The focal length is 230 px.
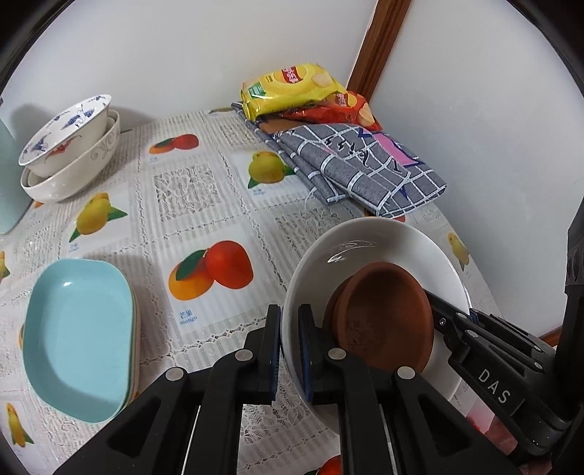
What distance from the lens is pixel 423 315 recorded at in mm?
115

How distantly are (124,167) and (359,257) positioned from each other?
33.9 cm

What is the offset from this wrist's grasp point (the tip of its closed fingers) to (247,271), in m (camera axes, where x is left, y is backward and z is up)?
(0.040, -0.087, 0.018)

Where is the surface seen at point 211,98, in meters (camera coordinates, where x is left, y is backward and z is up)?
(0.160, -0.368, 0.325)

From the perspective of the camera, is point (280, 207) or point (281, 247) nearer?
point (281, 247)

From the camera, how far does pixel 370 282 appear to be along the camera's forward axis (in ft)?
0.395

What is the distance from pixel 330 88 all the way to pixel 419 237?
334 millimetres

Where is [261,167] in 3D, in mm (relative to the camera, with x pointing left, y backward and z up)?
(37, -296, 120)

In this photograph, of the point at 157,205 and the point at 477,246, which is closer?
the point at 157,205

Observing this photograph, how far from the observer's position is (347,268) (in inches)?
5.23

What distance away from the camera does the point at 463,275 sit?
27.4cm

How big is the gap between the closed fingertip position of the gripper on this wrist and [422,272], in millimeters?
95

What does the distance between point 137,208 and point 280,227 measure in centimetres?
17.9

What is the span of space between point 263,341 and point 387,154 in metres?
0.373

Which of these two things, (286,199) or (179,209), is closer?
(179,209)

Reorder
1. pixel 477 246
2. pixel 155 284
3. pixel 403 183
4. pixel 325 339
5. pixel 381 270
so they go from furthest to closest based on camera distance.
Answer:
1. pixel 477 246
2. pixel 403 183
3. pixel 155 284
4. pixel 381 270
5. pixel 325 339

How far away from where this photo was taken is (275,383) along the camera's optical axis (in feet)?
0.226

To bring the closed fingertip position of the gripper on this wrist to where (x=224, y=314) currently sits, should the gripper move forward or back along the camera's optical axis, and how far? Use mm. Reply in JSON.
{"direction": "forward", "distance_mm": 61}

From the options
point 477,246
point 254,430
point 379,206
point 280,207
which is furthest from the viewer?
point 477,246

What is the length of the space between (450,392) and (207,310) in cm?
19.9

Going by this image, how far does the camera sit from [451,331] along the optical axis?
9.7cm

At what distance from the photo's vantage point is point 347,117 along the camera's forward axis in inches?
14.48

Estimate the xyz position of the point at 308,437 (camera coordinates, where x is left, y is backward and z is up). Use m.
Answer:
(-0.018, -0.147, -0.159)

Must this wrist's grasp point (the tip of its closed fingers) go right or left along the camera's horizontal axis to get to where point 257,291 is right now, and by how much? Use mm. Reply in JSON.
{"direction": "left", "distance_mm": 29}

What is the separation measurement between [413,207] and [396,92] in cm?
37.3

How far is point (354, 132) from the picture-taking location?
1.062 feet

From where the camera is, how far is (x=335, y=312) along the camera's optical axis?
0.351 feet
